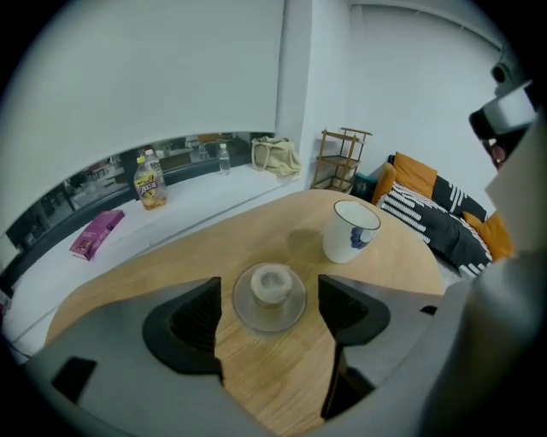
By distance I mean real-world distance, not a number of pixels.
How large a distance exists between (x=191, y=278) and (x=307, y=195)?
40.3cm

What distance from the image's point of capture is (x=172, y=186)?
579mm

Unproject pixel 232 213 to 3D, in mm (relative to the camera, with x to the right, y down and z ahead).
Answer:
(-216, -18, 665)

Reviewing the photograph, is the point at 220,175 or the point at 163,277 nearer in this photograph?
the point at 163,277

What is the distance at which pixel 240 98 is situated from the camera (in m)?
0.563

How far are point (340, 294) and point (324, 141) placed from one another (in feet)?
3.840

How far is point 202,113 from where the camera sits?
475 mm

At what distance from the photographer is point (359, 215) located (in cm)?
19.9

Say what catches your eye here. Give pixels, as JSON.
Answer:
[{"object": "pink packet", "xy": [96, 234]}, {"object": "container", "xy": [271, 282]}, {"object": "wooden rack", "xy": [339, 158]}]

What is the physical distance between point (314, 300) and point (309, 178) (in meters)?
1.197

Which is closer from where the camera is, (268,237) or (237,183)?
(268,237)

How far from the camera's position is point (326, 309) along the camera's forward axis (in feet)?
0.236

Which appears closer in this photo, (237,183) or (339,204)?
(339,204)

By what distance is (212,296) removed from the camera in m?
0.069

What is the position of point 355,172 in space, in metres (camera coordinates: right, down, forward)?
(1.066, -0.572, 1.447)

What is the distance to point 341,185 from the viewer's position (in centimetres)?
105.2

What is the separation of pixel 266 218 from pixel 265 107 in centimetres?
83.6

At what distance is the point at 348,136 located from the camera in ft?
2.648
